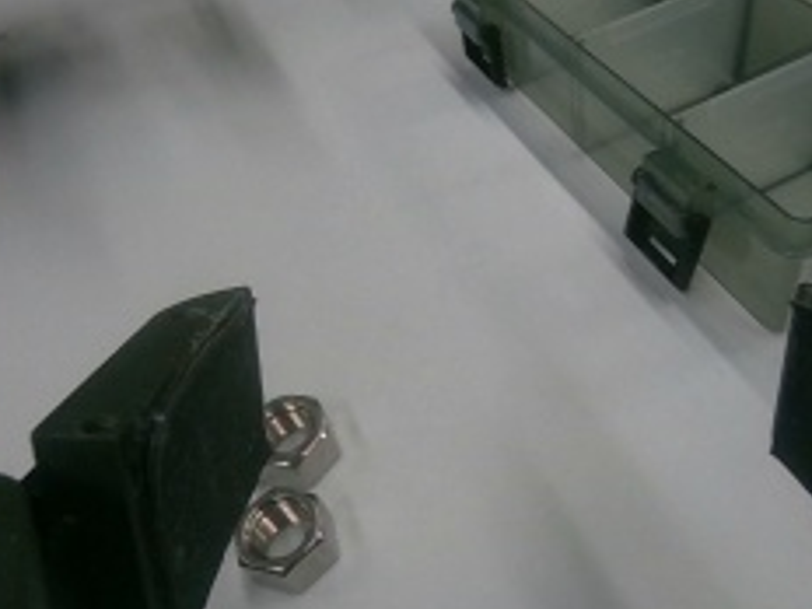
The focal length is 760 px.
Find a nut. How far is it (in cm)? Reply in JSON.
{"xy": [285, 533], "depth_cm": 17.5}
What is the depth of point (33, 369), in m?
0.231
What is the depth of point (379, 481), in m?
0.189
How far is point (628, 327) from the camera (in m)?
0.207
